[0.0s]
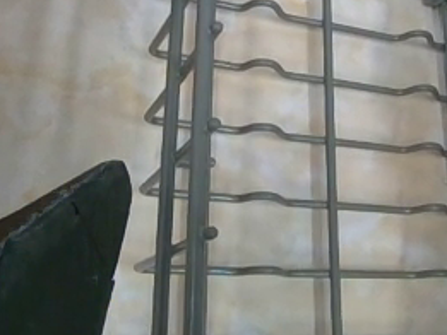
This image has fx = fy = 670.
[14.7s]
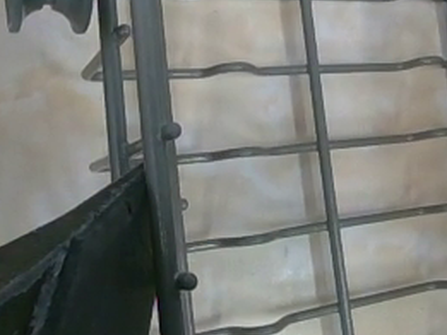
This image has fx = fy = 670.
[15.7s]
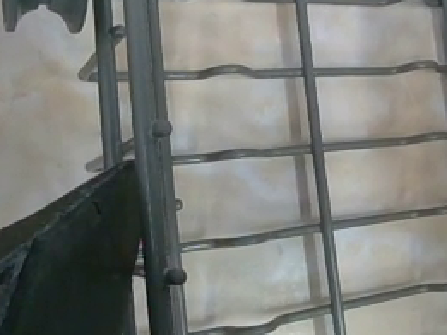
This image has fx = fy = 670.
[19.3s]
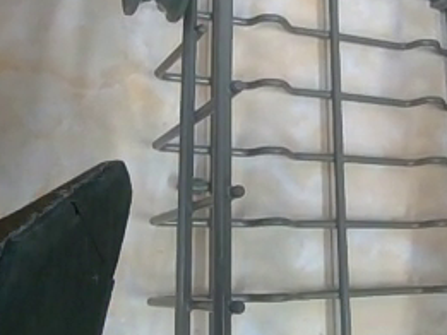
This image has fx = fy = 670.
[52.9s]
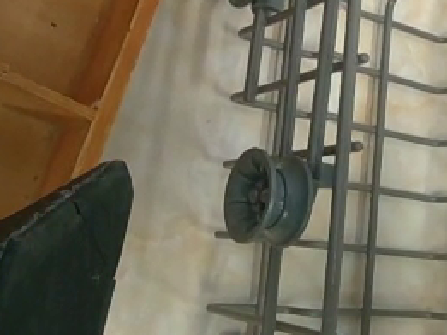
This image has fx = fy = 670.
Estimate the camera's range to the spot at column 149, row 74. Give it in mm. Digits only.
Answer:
279
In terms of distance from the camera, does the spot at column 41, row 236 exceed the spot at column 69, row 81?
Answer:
No.
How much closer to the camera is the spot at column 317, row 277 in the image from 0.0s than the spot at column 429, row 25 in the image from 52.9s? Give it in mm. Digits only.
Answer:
65
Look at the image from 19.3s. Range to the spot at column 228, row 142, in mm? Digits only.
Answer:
182
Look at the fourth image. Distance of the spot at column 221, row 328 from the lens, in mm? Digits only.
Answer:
177
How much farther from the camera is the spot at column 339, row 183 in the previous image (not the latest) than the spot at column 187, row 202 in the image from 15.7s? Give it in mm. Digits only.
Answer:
58
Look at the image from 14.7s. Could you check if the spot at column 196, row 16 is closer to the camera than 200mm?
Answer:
No.
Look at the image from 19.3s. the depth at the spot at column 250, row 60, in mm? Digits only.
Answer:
292
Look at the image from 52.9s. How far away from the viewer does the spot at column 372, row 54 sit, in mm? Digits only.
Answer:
330
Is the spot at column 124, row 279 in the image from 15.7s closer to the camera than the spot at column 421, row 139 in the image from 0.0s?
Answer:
Yes.
